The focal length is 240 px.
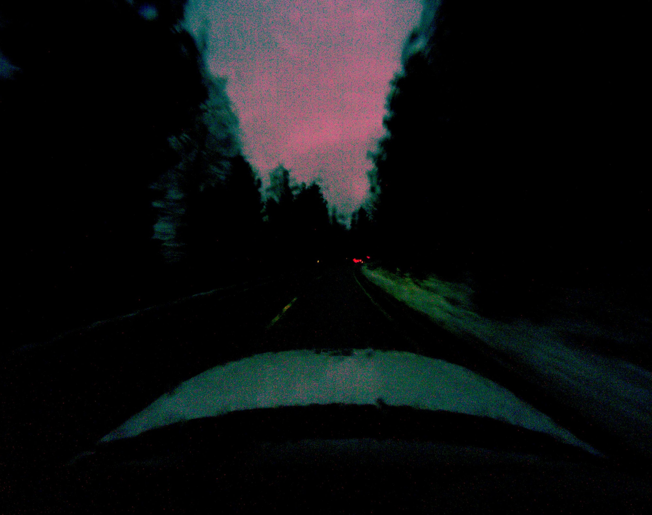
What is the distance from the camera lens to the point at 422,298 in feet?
28.9

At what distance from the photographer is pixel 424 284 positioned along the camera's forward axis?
1151cm

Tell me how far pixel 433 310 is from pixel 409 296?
274 cm

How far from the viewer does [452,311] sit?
6.66m

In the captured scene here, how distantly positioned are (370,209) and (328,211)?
137 feet

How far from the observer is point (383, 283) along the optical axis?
46.6 feet

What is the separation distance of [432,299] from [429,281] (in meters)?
3.08

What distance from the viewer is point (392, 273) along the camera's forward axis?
1757 centimetres

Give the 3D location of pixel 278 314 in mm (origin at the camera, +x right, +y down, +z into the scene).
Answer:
(-1391, 1540, 6451)

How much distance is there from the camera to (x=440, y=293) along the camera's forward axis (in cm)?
948

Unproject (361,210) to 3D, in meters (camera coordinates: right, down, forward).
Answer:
(4.83, -7.18, 38.66)

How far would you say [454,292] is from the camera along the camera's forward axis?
8.78m

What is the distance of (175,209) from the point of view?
52.3 ft

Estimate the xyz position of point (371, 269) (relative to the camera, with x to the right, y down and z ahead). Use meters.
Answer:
(4.73, 1.51, 28.01)

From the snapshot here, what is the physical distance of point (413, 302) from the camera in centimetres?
759
